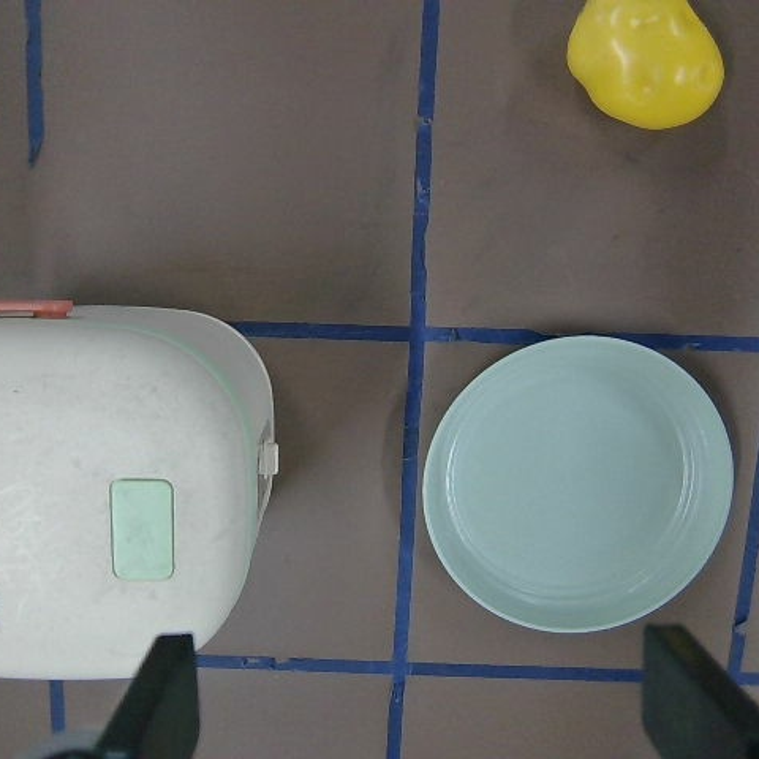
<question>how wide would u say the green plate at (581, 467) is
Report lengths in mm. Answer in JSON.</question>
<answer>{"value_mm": 203}</answer>
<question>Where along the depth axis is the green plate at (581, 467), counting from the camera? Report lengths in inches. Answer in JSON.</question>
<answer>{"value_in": 19.3}</answer>
